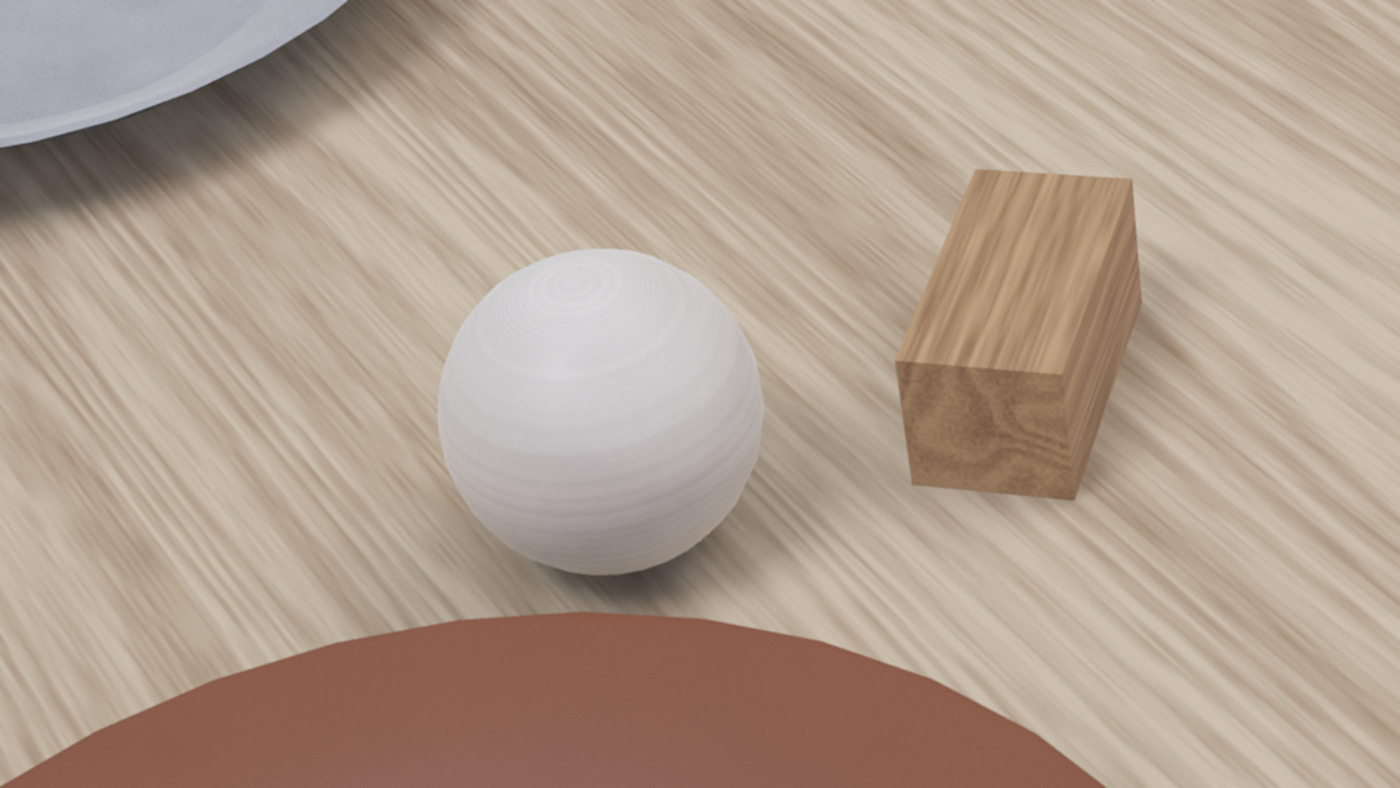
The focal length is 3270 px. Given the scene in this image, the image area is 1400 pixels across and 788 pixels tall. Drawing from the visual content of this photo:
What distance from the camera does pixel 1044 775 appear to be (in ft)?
1.617

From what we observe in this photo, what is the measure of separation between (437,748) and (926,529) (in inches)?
3.84

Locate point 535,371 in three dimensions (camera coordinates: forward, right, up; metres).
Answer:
(0.534, -0.027, 0.004)

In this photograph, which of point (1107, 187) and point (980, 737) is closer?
point (980, 737)

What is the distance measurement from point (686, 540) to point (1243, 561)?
9.3cm

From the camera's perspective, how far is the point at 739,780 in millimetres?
509

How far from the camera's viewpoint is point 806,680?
51.7 centimetres

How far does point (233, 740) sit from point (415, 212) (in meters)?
0.166

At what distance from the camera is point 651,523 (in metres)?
0.540

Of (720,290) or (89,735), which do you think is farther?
(720,290)

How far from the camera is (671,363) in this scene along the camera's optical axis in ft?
1.757

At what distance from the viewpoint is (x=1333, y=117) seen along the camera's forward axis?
2.111 feet

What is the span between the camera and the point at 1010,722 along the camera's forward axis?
0.502 m

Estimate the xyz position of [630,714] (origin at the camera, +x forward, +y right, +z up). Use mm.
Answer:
(521, -11, -51)

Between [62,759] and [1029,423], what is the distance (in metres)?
0.171

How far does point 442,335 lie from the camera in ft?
2.067
